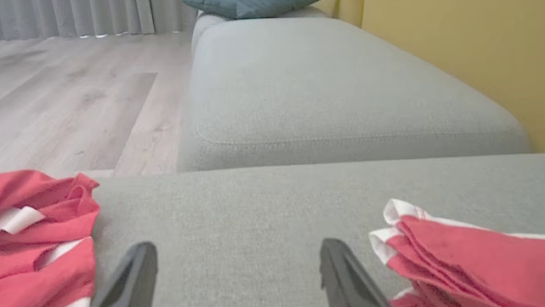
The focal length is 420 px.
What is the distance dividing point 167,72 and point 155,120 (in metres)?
0.799

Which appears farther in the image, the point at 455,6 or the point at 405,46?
the point at 405,46

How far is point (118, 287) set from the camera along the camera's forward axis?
0.085m

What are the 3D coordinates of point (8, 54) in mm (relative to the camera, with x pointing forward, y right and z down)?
(3009, -1940, -741)

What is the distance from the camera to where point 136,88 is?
2128 millimetres

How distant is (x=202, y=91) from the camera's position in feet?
2.718

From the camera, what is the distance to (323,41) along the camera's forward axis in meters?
1.155

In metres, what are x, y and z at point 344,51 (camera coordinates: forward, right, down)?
(1.028, 0.165, -0.233)

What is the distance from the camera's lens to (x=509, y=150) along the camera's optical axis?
688mm

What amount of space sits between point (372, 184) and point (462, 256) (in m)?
0.207

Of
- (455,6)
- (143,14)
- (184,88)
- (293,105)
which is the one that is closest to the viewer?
(293,105)

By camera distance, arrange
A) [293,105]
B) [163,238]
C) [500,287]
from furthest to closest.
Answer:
[293,105] > [163,238] > [500,287]

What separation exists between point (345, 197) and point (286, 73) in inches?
19.18

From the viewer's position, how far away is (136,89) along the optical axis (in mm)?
2100

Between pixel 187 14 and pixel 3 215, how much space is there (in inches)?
141.37

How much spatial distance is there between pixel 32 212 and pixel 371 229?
0.270m

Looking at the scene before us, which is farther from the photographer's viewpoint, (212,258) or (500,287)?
(212,258)

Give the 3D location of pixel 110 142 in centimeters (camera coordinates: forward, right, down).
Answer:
(148.2, -58.5, -4.2)

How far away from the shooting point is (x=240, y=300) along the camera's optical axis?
0.862 feet

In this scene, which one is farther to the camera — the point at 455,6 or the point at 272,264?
the point at 455,6

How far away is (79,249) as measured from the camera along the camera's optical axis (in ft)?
0.897

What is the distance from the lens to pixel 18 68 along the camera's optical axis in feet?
8.401

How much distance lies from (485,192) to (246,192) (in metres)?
0.221
